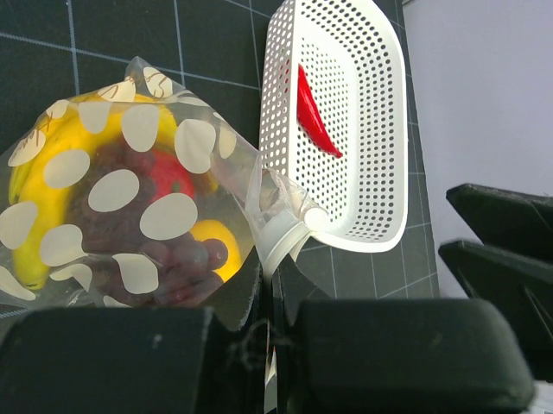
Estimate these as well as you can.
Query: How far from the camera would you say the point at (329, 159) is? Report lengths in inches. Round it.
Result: roughly 20 in
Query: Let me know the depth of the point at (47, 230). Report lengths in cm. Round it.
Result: roughly 20 cm
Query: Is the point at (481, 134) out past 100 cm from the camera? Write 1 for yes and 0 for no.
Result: 0
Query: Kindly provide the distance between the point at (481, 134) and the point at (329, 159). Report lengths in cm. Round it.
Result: roughly 40 cm
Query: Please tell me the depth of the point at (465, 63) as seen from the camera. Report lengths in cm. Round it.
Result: roughly 71 cm
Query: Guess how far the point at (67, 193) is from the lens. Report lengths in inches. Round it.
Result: roughly 8 in
